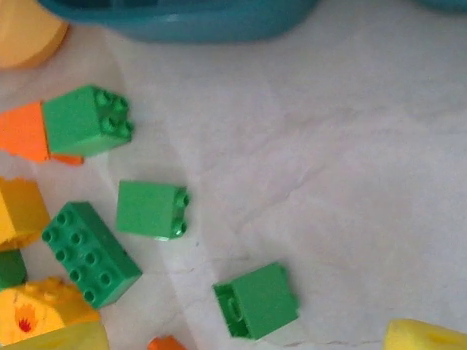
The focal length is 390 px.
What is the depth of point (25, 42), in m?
0.241
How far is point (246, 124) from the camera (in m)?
0.228
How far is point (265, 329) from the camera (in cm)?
19.6
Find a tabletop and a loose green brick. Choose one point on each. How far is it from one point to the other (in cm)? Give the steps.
Tabletop: pixel (403, 182), depth ≈ 20.0 cm
Loose green brick: pixel (258, 299), depth ≈ 19.9 cm
Difference in the image plane ≈ 9.5 cm
Depth difference = 20.0 - 19.9 = 0.1 cm
Total distance = √(difference in the image plane² + depth difference²) = √(9.5² + 0.1²) = 9.5 cm
